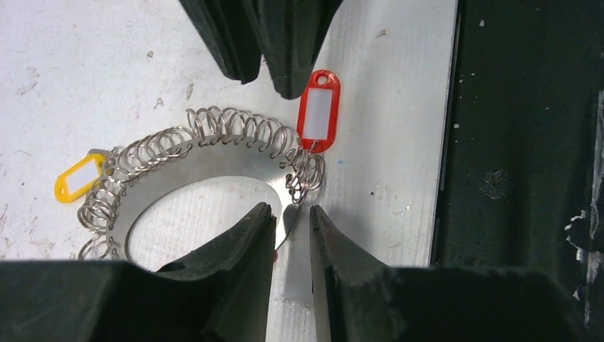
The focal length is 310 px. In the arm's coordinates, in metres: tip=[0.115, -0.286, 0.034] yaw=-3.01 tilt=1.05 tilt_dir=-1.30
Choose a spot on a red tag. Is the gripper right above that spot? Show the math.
Red tag: at (320, 100)
Spot straight below the gripper: (301, 211)
Error right in the picture ≈ 0.011 m
Error up in the picture ≈ 0.063 m
Picture right, in the arm's axes = (cos(yaw), sin(yaw)) = (cos(-3.01), sin(-3.01)) = (-0.991, -0.131)
Picture up, in the arm's axes = (-sin(yaw), cos(yaw)) = (0.131, -0.991)
Move = error right × picture right + error up × picture up = 0.011 × (-0.991, -0.131) + 0.063 × (0.131, -0.991) = (-0.003, -0.064) m
Goal = tip + move = (0.115, -0.286) + (-0.003, -0.064) = (0.112, -0.350) m
Distance to move = √((-0.003)² + (-0.064)²) = 0.064 m
Lined up (within 0.02 m)? 0.064 ≥ 0.02, so no
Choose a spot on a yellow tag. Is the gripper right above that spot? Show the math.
Yellow tag: at (76, 179)
Spot straight below the gripper: (301, 211)
Error right in the picture ≈ -0.161 m
Error up in the picture ≈ 0.021 m
Picture right, in the arm's axes = (cos(yaw), sin(yaw)) = (cos(-3.01), sin(-3.01)) = (-0.991, -0.131)
Picture up, in the arm's axes = (-sin(yaw), cos(yaw)) = (0.131, -0.991)
Move = error right × picture right + error up × picture up = -0.161 × (-0.991, -0.131) + 0.021 × (0.131, -0.991) = (0.162, 0.000) m
Goal = tip + move = (0.115, -0.286) + (0.162, 0.000) = (0.277, -0.286) m
Distance to move = √(0.162² + 0.000²) = 0.162 m
Lined up (within 0.02 m)? 0.162 ≥ 0.02, so no
